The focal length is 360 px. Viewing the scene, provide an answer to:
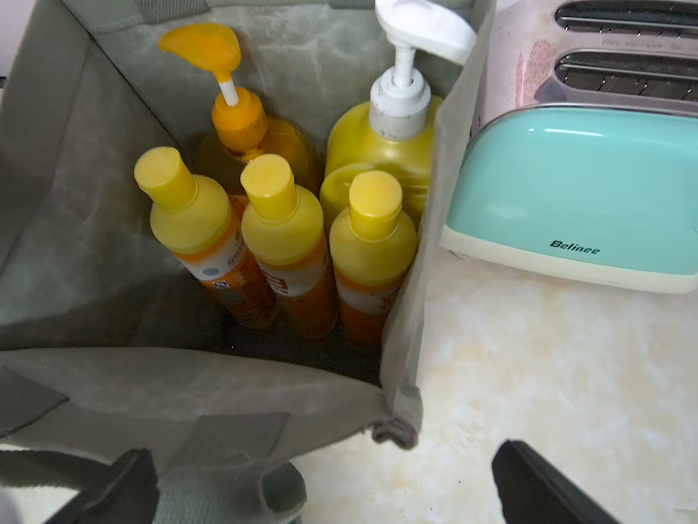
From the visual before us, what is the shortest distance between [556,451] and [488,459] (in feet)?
0.210

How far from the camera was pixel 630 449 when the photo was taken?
0.352 m

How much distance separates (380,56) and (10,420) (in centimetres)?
25.4

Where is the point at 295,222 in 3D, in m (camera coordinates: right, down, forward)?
(-0.034, -0.023, 0.220)

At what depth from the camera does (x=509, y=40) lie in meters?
0.330

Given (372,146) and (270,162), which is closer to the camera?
(270,162)

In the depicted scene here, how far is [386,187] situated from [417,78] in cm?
6.7

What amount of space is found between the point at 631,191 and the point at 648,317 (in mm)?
171

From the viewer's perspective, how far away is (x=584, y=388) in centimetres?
37.5

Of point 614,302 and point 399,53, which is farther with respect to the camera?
point 614,302

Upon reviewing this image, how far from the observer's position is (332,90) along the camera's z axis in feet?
0.843

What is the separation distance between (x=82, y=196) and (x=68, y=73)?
6.5 centimetres

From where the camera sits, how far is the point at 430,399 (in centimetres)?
37.3

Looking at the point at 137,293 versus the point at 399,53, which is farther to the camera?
the point at 137,293

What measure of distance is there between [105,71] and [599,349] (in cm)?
48.8

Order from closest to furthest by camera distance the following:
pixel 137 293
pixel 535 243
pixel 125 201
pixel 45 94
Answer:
pixel 45 94 < pixel 125 201 < pixel 137 293 < pixel 535 243

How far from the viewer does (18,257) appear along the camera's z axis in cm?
18.1

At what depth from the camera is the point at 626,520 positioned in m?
0.330

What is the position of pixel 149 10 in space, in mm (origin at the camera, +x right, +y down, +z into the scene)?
(-117, -137, 203)

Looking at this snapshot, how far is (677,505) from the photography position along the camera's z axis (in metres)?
0.335

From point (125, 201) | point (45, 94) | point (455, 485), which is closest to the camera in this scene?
point (45, 94)

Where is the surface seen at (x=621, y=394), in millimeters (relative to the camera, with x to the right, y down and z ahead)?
(265, 121, 372)

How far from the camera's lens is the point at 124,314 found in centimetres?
25.2
